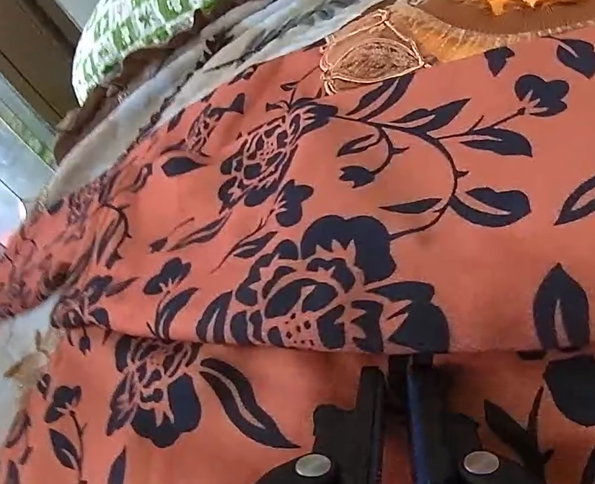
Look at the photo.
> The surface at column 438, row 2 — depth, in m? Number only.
0.232
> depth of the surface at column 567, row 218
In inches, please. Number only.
4.1
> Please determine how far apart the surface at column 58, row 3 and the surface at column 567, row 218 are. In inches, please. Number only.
48.5
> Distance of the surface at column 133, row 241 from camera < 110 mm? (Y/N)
N
